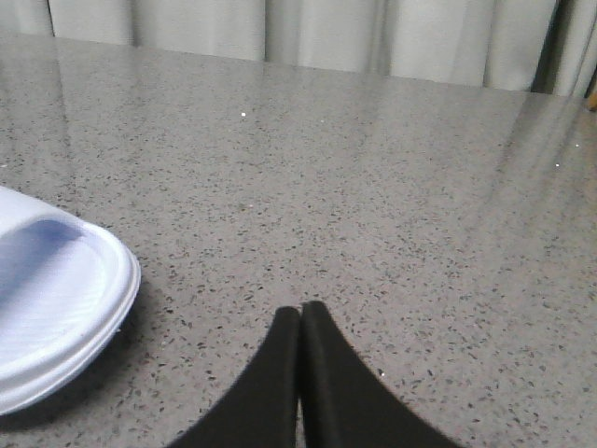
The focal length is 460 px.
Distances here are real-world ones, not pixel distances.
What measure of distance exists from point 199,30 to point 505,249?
474 mm

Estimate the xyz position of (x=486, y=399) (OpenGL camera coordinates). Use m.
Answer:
(0.072, -0.072, -0.180)

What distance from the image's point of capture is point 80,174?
0.967 feet

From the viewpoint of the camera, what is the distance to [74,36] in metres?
0.581

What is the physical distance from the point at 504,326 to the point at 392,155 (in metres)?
0.193

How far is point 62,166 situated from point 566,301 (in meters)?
0.309

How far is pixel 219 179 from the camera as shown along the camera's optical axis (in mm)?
310

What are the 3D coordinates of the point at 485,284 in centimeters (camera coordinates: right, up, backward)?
(9.7, -3.7, -24.2)

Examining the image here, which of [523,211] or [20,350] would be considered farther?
[523,211]

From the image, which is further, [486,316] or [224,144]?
[224,144]

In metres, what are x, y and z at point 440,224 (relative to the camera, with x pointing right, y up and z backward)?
(0.088, -0.006, -0.291)

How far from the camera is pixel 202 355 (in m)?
0.183

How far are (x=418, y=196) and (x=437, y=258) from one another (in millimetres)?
72

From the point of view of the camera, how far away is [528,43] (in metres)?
0.591

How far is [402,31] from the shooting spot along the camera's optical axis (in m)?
0.583

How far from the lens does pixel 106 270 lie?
0.620 feet

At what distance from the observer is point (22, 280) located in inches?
7.29

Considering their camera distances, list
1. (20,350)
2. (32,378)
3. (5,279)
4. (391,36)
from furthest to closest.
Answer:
1. (391,36)
2. (5,279)
3. (20,350)
4. (32,378)

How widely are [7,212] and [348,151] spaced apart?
252 millimetres

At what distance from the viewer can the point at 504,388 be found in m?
0.185

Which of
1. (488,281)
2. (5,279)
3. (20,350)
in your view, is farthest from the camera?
(488,281)

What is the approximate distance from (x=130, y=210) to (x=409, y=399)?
0.597 ft

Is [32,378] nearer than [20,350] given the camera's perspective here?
Yes
